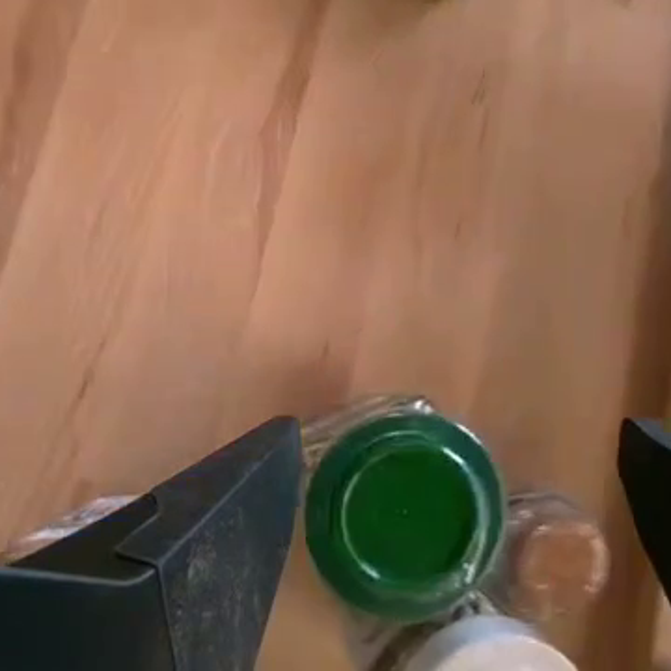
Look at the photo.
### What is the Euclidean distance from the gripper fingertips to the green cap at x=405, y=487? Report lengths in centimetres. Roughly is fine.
Close to 3 centimetres.

